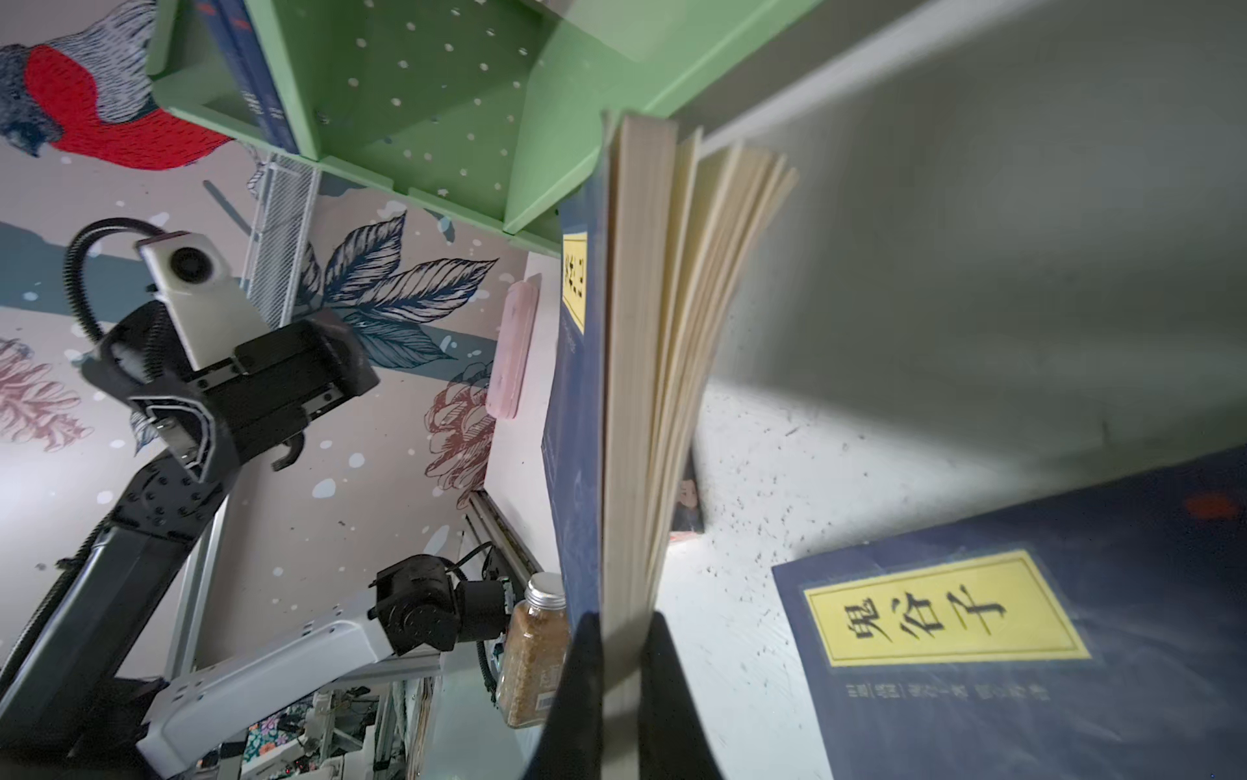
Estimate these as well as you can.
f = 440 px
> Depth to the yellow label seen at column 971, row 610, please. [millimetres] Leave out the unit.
147
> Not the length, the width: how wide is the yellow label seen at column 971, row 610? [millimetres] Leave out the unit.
33
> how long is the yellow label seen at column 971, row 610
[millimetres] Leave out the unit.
89
